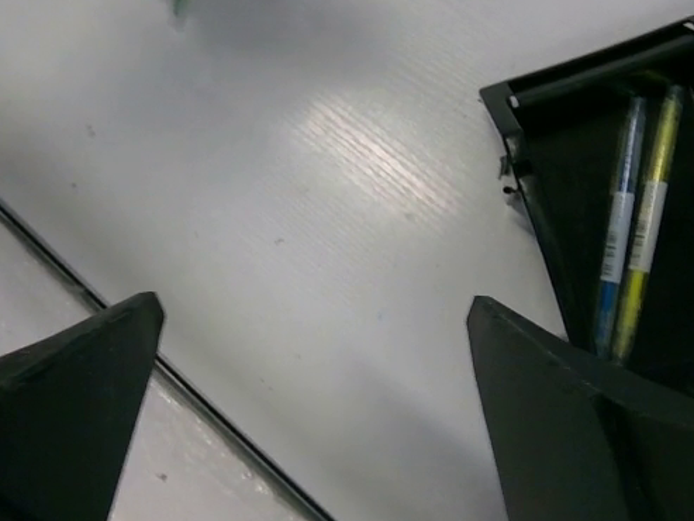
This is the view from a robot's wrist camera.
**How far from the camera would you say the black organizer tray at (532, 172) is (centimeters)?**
about 24.3 cm

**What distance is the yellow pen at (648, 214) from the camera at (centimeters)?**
about 29.5 cm

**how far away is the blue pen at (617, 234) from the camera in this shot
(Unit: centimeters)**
about 29.6 cm

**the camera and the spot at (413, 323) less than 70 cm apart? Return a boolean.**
true

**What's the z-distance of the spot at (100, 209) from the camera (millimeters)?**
about 379 mm

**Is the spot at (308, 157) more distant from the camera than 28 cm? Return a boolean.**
true

